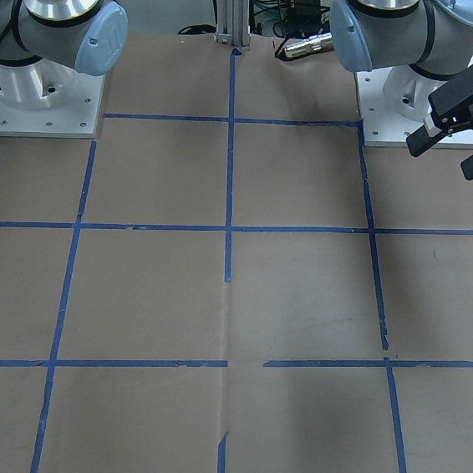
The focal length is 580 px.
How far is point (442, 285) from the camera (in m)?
0.94
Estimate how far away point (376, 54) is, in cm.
93.3
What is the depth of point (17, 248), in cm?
93.4
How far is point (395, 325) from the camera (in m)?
0.90
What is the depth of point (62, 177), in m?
1.00
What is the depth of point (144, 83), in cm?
112.8
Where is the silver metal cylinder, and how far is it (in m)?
(316, 43), 1.180 m
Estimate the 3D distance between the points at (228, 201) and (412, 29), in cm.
40.4
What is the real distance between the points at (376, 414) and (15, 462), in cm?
49.2
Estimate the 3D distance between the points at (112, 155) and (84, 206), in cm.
11.5
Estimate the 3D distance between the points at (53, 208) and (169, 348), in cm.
32.8
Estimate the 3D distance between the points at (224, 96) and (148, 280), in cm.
41.6
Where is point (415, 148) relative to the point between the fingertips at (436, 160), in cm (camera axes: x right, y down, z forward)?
-3.1, -0.3, -4.0
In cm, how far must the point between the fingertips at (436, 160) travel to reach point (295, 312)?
38.2
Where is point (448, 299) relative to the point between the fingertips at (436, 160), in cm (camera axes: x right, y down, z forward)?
11.3, 15.3, 33.7
